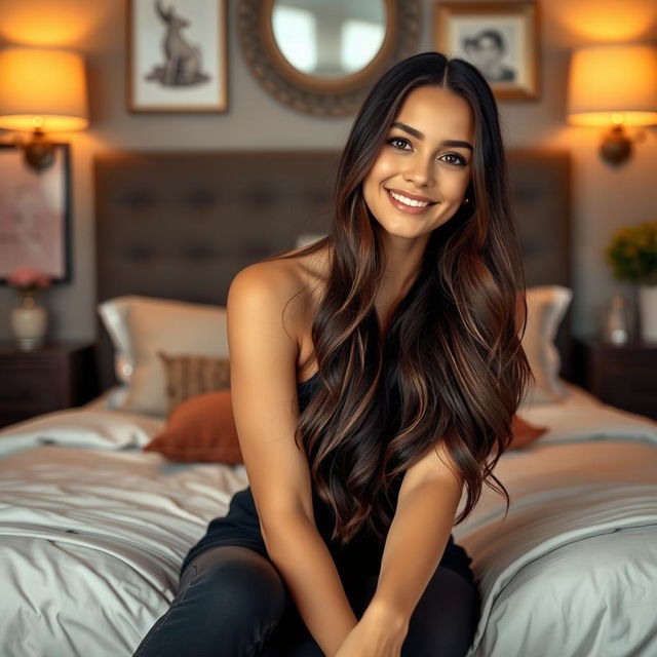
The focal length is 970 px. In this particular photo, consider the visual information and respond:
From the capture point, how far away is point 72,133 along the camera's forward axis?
4.02 m

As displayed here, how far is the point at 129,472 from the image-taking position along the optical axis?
8.26ft

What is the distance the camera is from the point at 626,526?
1745 millimetres

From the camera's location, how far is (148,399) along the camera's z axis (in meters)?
3.26

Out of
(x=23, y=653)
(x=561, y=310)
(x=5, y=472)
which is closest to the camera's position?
(x=23, y=653)

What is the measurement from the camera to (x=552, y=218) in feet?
12.9

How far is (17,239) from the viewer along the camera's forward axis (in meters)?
4.02

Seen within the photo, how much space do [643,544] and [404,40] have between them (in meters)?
2.73

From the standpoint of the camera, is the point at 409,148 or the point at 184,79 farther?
the point at 184,79

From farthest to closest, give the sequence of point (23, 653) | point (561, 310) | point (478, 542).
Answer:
point (561, 310)
point (478, 542)
point (23, 653)

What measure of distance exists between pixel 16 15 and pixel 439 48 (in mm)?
1731

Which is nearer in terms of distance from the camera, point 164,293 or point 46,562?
point 46,562

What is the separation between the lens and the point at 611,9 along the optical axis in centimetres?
396

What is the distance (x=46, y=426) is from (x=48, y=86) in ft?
4.94

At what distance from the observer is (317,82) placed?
155 inches

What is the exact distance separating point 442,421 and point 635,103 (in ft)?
8.04

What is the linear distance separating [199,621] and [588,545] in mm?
720

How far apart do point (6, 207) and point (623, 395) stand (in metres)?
2.58

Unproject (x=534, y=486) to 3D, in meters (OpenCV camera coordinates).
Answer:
(0.48, 0.37, 2.27)

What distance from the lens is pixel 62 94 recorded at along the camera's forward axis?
12.2 feet

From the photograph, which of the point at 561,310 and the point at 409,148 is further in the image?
the point at 561,310

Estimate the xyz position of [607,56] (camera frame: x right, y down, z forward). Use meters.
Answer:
(1.07, -1.05, 3.74)

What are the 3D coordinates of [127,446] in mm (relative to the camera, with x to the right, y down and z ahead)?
(-580, 340, 2809)
